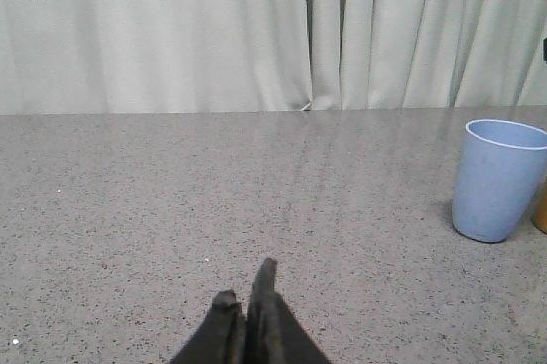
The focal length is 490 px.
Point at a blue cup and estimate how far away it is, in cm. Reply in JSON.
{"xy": [505, 154], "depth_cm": 42.9}
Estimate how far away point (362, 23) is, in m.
0.81
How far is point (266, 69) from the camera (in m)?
0.81
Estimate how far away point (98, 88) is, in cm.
77.5
